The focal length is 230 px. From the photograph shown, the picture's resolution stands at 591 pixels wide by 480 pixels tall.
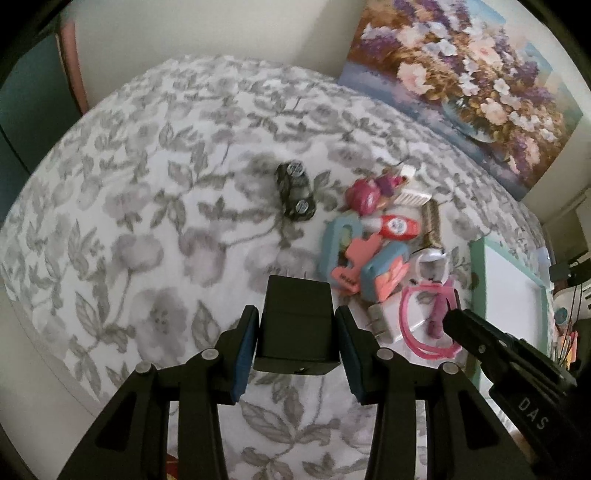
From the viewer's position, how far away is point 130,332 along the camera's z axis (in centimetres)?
16.3

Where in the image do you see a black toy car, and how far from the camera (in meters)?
(295, 190), 0.227 meters

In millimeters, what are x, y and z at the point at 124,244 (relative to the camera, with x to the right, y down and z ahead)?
(-182, -10, 194)

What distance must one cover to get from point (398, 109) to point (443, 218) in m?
0.295

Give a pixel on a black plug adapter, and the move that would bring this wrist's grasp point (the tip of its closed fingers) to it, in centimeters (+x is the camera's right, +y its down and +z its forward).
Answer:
(295, 325), offset (0.1, 0.1, -2.1)

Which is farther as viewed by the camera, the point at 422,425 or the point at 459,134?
the point at 459,134

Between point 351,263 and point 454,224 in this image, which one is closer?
point 351,263

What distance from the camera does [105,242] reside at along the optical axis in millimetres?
190

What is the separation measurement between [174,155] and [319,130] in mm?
212

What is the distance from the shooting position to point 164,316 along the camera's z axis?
17.7 cm

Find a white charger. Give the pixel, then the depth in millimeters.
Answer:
[384, 321], 189 millimeters

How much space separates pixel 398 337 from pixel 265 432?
5.78 inches

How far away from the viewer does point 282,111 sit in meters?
0.316

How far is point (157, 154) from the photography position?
24.6 centimetres

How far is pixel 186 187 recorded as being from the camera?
0.232m

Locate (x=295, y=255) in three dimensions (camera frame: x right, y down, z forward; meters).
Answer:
(0.001, 0.002, 0.223)

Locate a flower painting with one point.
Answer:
[465,85]

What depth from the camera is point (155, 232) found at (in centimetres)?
20.6

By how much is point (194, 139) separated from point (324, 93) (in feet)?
0.894

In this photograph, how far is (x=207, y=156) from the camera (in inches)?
9.98

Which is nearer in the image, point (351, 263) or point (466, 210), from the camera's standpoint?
point (351, 263)
